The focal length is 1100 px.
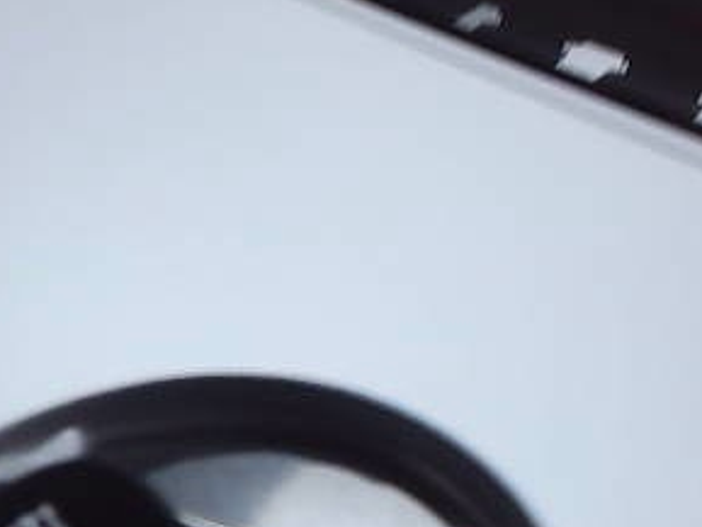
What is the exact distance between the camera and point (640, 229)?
0.406 metres

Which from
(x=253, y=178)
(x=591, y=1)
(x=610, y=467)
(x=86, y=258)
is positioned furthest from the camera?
(x=591, y=1)

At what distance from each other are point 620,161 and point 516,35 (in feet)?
0.355

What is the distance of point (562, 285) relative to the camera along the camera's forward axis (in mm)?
378

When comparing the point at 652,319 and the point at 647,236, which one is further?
the point at 647,236

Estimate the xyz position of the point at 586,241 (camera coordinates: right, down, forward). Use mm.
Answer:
(84, -8, 397)

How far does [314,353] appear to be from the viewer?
346mm

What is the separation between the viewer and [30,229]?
1.280 feet

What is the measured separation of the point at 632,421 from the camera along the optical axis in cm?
32.7

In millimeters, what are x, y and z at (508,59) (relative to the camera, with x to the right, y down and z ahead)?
(71, -91, 502)

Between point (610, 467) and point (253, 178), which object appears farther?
point (253, 178)

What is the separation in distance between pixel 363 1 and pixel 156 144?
15.7 cm

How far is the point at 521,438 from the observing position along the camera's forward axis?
1.050ft

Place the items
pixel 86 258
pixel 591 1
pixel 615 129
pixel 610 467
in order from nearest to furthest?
pixel 610 467 < pixel 86 258 < pixel 615 129 < pixel 591 1

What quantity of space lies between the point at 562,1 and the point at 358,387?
0.962 ft

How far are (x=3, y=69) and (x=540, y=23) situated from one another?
0.809 feet

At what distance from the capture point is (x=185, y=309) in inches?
14.13

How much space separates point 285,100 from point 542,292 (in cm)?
15.2

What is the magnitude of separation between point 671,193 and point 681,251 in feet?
0.122

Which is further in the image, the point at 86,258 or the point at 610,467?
the point at 86,258

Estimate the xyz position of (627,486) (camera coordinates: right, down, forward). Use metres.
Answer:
(0.077, 0.063, 0.307)

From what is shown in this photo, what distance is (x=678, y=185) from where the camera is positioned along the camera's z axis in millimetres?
429

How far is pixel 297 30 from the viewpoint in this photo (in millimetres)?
518
